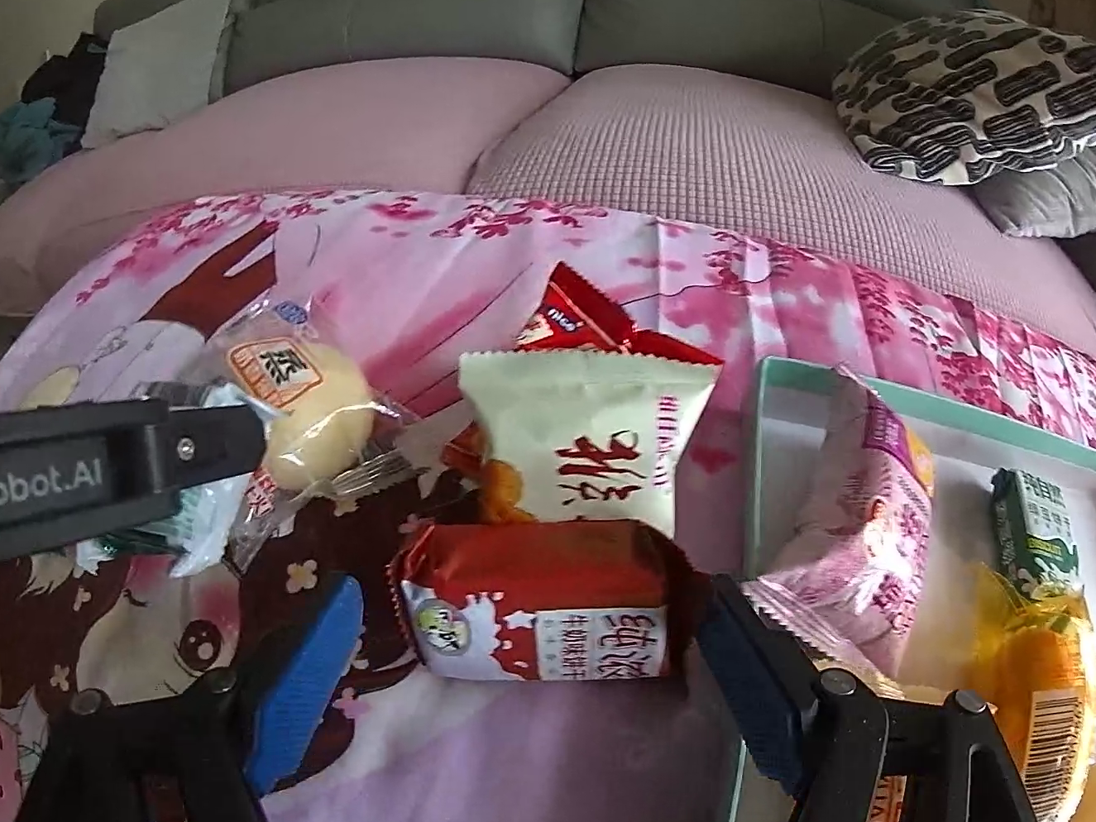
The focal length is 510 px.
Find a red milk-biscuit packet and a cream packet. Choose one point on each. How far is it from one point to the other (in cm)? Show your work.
Red milk-biscuit packet: at (539, 617), depth ≈ 11.3 cm
Cream packet: at (589, 451), depth ≈ 12.2 cm
Difference in the image plane ≈ 4.0 cm
Depth difference = 12.2 - 11.3 = 0.9 cm
Straight-line distance = √(difference in the image plane² + depth difference²) = √(4.0² + 0.9²) = 4.1 cm
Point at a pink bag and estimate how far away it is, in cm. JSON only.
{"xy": [870, 518], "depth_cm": 11.2}
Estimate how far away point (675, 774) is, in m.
0.118
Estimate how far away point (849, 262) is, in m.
0.273
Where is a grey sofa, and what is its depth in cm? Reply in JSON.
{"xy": [514, 21], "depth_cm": 65.0}
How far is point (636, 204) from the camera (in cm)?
32.1
